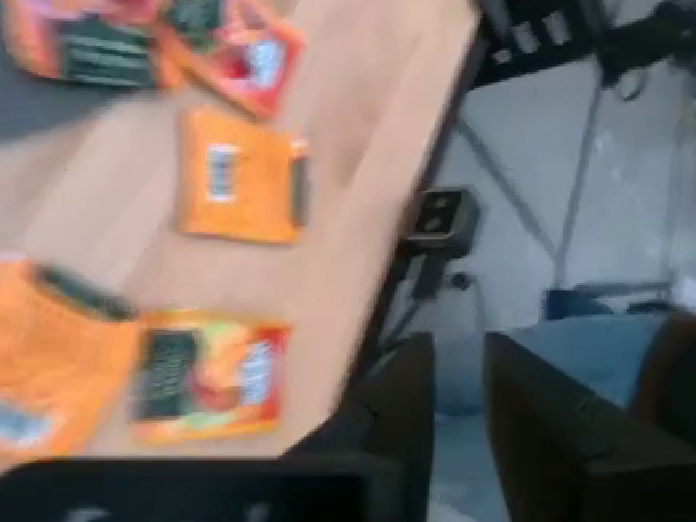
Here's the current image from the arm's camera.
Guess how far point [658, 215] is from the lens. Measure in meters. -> 3.671m
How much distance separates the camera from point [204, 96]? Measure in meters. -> 0.282m
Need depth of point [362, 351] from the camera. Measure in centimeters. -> 35.5cm
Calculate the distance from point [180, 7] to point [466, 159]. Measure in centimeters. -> 173.7cm
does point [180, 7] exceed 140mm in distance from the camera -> yes
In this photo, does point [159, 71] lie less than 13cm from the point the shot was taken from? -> no
